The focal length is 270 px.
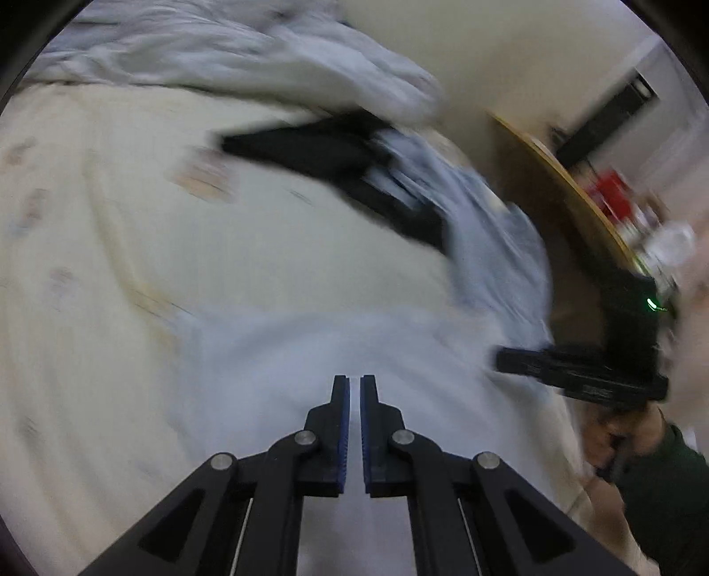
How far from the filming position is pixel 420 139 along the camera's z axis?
356 millimetres

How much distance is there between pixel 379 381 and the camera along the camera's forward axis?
17.9 centimetres

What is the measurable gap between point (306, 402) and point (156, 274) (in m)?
0.123

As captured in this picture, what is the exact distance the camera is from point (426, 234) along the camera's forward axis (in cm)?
30.3

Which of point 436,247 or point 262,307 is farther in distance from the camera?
point 436,247

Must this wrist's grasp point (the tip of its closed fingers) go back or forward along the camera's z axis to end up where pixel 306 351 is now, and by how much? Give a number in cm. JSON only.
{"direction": "forward", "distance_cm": 3.7}

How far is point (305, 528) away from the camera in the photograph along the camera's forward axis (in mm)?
109

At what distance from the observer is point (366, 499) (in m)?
0.132

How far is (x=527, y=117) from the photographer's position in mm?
738

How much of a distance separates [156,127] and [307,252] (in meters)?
0.236

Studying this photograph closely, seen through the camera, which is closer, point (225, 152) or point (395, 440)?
point (395, 440)

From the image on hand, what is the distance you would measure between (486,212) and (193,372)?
39.1cm

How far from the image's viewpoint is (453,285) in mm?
293

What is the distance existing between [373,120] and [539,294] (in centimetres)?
39.9

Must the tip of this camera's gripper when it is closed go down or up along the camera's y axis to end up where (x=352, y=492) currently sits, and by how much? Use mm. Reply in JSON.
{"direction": "down", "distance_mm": 68}

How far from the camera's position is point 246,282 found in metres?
0.170

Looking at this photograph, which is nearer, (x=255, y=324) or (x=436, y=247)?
(x=255, y=324)

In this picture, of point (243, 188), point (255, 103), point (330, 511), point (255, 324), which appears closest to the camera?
point (330, 511)

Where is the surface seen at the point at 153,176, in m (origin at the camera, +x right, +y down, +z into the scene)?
(-0.169, -0.112, 0.162)

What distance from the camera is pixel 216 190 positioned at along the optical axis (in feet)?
0.624

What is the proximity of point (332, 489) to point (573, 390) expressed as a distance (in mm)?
179

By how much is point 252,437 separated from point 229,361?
0.142 ft

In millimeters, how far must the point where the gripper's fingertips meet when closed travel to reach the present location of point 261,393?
53

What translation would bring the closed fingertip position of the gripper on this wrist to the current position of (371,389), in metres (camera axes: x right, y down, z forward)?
(0.007, -0.002, -0.021)

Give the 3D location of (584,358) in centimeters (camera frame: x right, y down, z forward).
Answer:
(16.0, 3.4, 14.0)

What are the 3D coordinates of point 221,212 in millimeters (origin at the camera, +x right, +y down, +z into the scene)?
(-104, -76, 184)

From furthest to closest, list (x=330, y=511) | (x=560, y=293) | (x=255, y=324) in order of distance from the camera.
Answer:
(x=560, y=293), (x=255, y=324), (x=330, y=511)
